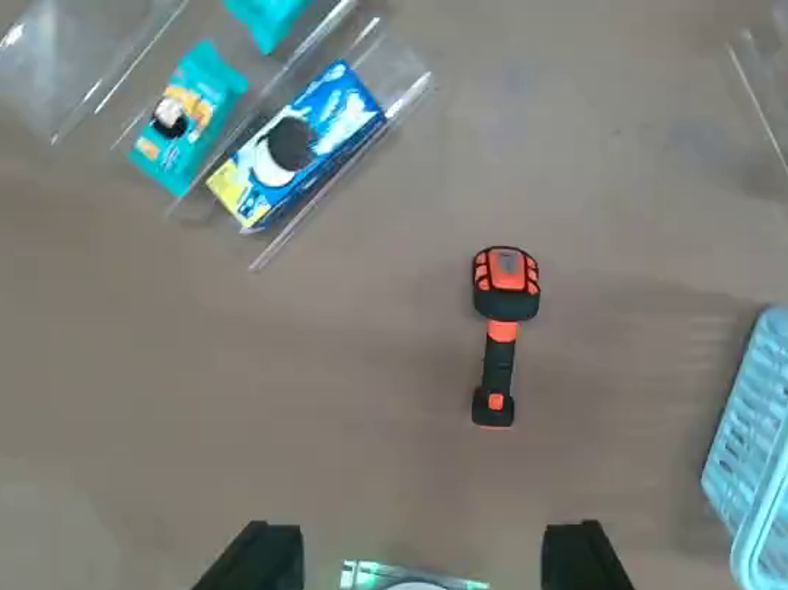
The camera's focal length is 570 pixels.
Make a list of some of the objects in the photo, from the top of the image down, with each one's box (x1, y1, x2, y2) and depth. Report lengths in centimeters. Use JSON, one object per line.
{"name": "clear plastic tray", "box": [111, 0, 358, 186], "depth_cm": 58.6}
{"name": "clear plastic tray", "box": [168, 6, 433, 271], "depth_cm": 59.7}
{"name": "blue Oreo cookie package", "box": [207, 60, 386, 232], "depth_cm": 53.6}
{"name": "orange black barcode scanner", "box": [472, 246, 540, 428], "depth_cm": 58.2}

